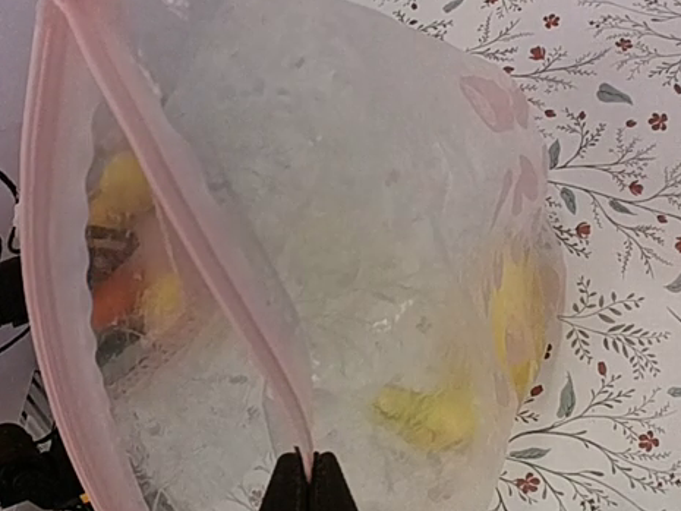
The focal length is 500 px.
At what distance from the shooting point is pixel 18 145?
55.1 cm

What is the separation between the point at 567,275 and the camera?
1.120 feet

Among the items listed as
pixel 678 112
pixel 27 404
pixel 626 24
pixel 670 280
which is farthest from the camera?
pixel 27 404

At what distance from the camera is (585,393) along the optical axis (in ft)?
1.02

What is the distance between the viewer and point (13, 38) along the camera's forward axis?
500 millimetres

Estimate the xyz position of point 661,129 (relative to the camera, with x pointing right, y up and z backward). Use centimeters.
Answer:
(25.4, 9.2, -32.8)

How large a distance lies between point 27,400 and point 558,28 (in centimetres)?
83.7

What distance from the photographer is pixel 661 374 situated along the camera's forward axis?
0.946 ft

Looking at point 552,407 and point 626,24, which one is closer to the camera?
point 552,407

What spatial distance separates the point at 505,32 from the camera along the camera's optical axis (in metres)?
0.42

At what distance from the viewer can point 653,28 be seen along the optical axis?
0.35 meters

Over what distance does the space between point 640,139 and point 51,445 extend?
0.70 m

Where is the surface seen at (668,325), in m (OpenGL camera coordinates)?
(0.228, -0.052, -0.295)

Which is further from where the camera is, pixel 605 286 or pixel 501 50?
pixel 501 50

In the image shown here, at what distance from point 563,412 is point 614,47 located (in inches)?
11.81

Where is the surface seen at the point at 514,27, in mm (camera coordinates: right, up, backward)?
(168, 211, -418)

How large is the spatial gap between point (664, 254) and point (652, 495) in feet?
0.55

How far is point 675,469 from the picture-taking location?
0.865 feet

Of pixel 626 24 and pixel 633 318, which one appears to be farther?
pixel 626 24

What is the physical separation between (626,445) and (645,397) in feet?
0.11

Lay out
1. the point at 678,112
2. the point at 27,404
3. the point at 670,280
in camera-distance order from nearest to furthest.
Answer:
the point at 670,280
the point at 678,112
the point at 27,404

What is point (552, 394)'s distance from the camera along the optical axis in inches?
12.73

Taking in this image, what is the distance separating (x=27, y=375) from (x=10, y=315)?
1.143ft
